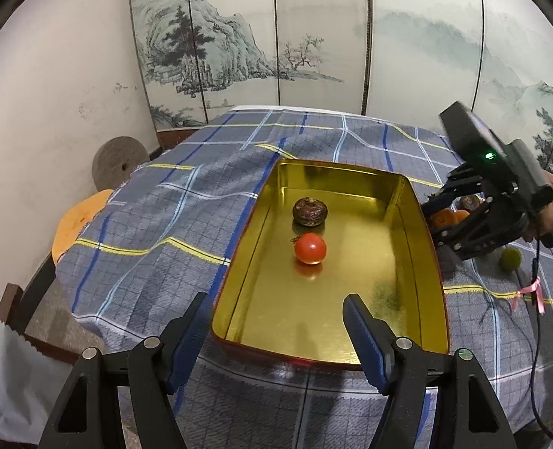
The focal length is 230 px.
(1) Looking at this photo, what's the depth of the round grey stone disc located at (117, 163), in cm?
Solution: 121.4 cm
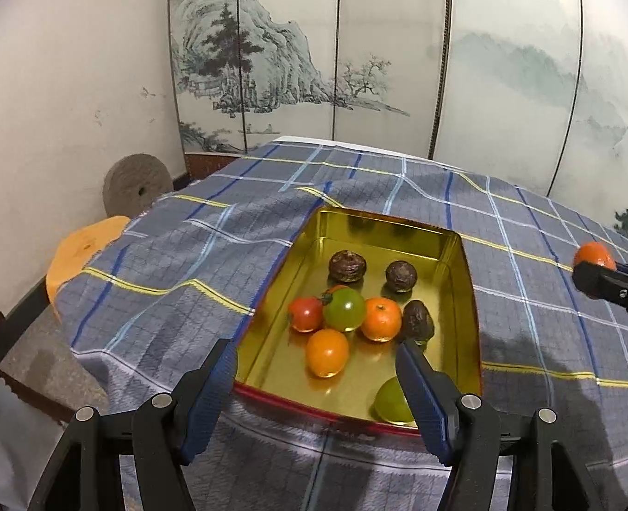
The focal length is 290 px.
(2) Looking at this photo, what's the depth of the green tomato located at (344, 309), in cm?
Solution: 21.9 cm
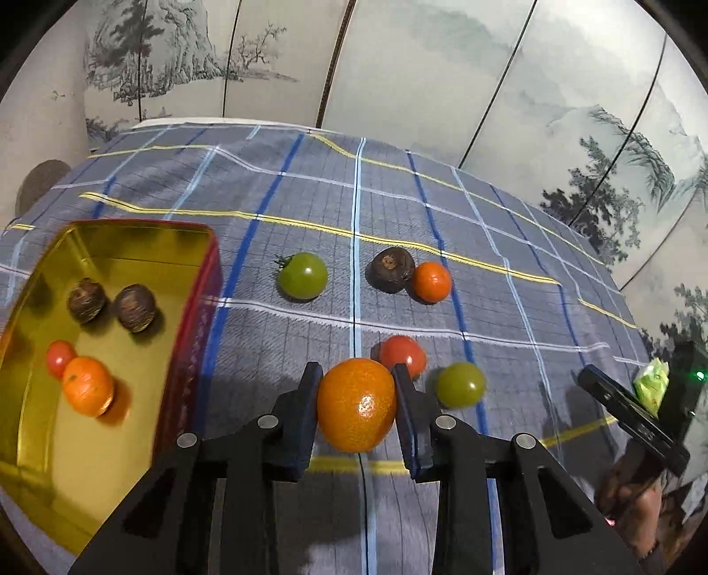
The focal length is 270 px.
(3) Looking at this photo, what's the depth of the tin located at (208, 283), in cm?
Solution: 16.0 cm
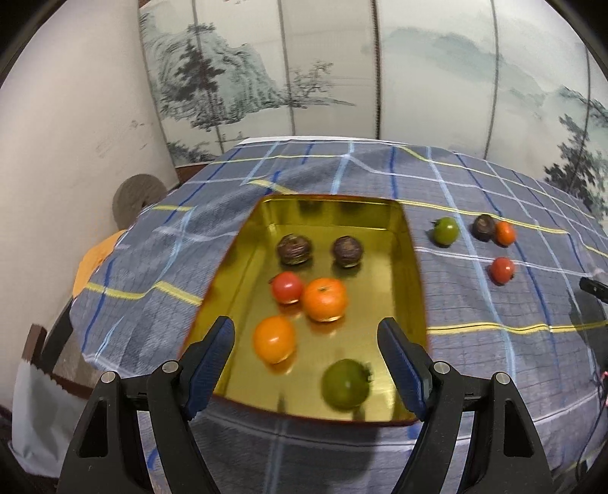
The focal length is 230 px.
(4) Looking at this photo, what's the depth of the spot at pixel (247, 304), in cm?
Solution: 23.3 cm
